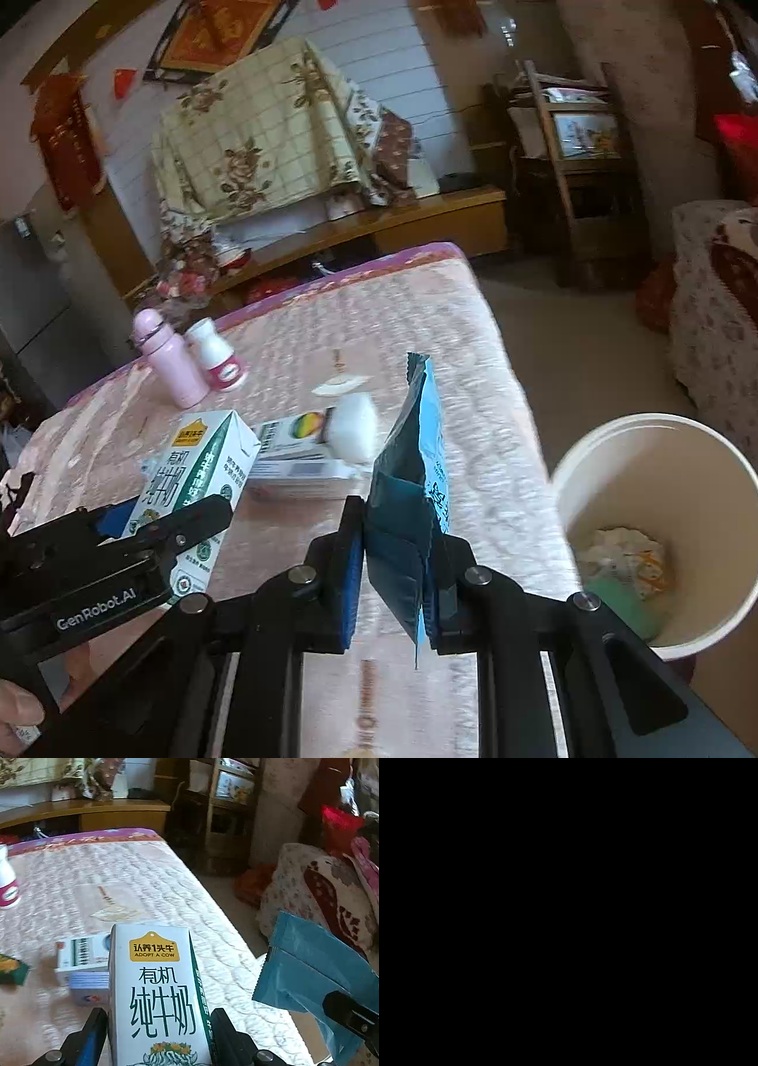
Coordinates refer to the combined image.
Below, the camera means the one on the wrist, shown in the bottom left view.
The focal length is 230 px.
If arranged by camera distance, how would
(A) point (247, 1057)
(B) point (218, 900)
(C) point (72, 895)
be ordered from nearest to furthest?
(A) point (247, 1057)
(C) point (72, 895)
(B) point (218, 900)

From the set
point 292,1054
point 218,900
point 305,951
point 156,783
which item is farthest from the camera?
point 156,783

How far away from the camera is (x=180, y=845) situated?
5.381 ft

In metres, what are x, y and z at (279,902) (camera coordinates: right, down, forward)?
(0.395, -0.054, 0.933)

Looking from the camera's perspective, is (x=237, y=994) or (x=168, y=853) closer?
(x=237, y=994)

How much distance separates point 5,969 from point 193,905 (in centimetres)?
30.3

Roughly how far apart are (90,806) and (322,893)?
1.249 metres

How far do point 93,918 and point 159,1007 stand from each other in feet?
0.855

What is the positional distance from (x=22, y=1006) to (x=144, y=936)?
0.188 m

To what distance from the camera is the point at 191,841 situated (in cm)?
147.4

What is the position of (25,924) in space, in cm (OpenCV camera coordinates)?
(-24.6, 0.8, 27.4)

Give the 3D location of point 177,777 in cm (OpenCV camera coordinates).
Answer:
(-4.9, -102.4, 148.5)

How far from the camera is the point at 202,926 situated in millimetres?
350

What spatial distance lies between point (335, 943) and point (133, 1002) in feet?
0.498

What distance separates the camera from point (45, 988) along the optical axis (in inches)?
8.05

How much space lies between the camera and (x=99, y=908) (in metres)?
0.335

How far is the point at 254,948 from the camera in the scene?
1025 mm

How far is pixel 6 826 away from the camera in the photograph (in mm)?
923

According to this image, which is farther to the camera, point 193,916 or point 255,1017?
point 193,916

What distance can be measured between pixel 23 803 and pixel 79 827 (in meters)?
0.527

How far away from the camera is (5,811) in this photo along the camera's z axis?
1053 millimetres

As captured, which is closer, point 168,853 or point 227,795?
point 168,853

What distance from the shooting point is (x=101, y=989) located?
180mm
